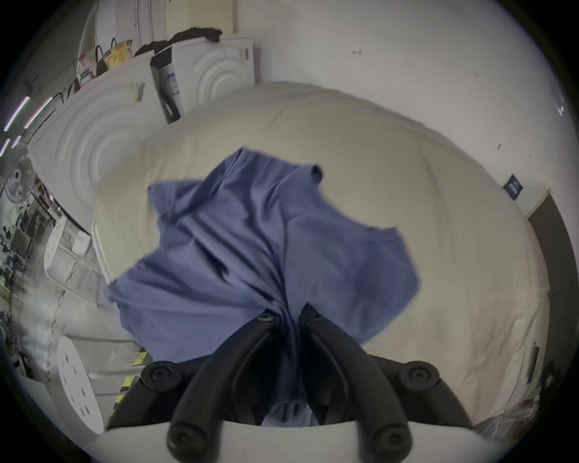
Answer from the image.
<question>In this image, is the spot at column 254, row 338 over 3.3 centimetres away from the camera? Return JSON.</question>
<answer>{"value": true}</answer>
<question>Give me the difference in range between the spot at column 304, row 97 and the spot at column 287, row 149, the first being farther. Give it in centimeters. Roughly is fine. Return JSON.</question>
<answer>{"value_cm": 13}</answer>
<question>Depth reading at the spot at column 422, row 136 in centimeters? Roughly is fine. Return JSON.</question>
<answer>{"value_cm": 43}</answer>
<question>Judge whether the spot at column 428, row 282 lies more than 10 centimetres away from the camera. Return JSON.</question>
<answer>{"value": true}</answer>
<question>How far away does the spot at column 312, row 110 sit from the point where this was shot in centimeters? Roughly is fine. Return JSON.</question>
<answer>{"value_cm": 38}</answer>
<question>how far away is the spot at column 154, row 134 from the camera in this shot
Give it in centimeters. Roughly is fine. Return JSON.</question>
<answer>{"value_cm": 30}</answer>
